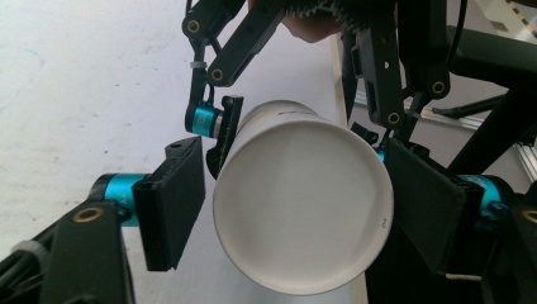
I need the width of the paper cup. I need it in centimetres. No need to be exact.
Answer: 5 centimetres
